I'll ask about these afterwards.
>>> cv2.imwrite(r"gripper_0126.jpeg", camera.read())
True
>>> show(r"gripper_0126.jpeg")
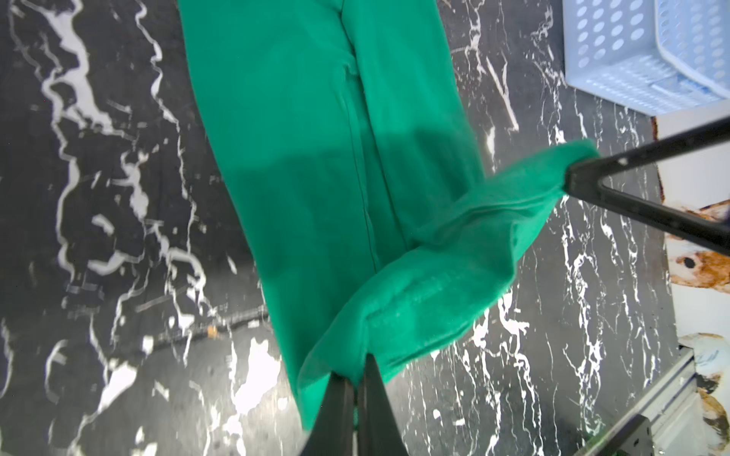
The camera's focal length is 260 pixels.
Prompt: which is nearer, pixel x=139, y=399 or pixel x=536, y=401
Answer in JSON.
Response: {"result": "pixel x=139, y=399"}

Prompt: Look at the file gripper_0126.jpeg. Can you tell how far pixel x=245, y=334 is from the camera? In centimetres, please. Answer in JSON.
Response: {"result_cm": 16.4}

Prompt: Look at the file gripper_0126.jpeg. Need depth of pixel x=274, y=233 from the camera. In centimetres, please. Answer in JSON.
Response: {"result_cm": 16.5}

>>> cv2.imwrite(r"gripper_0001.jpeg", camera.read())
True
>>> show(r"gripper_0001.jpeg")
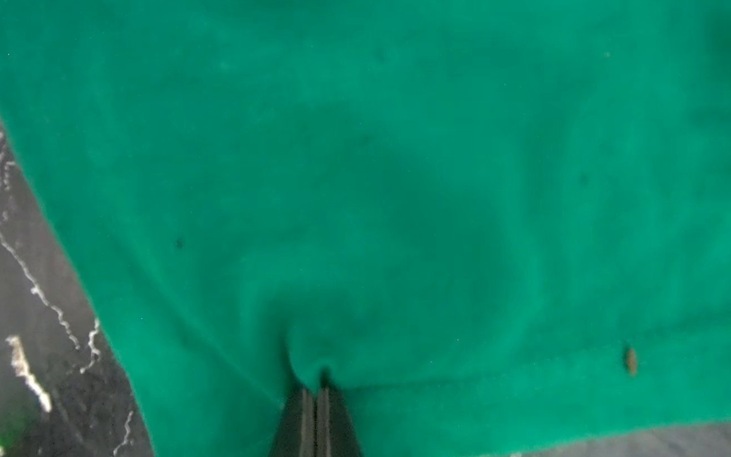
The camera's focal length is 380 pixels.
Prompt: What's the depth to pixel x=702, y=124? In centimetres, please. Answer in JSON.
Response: {"result_cm": 8.7}

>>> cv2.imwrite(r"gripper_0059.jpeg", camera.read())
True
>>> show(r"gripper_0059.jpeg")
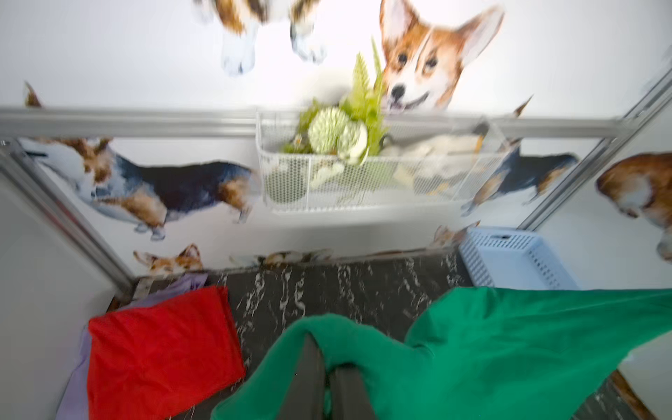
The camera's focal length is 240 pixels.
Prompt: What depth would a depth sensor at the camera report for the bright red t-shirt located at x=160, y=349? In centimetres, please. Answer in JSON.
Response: {"result_cm": 45.4}

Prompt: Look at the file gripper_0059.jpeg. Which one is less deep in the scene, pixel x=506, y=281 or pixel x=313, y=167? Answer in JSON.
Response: {"result": "pixel x=313, y=167"}

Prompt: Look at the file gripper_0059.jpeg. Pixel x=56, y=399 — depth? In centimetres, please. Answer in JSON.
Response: {"result_cm": 42.5}

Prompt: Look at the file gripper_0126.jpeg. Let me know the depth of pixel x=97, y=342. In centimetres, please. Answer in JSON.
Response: {"result_cm": 13.6}

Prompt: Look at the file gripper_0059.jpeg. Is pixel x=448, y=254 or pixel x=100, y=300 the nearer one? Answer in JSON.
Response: {"result": "pixel x=100, y=300"}

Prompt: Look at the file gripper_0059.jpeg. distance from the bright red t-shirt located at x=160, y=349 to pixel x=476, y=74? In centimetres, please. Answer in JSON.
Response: {"result_cm": 75.4}

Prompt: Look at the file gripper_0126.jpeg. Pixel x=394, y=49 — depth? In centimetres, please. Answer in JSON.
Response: {"result_cm": 20.1}

